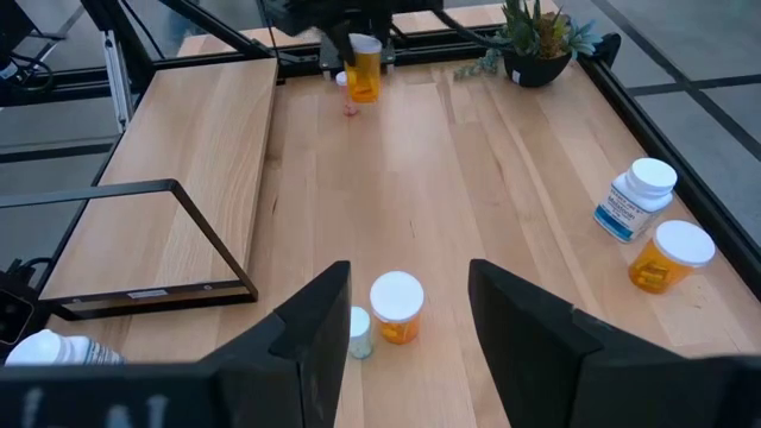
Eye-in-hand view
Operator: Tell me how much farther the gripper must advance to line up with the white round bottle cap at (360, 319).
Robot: 0.170 m
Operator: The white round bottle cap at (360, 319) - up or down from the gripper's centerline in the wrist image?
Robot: down
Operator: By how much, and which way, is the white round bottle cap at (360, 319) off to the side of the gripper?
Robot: 0.026 m left
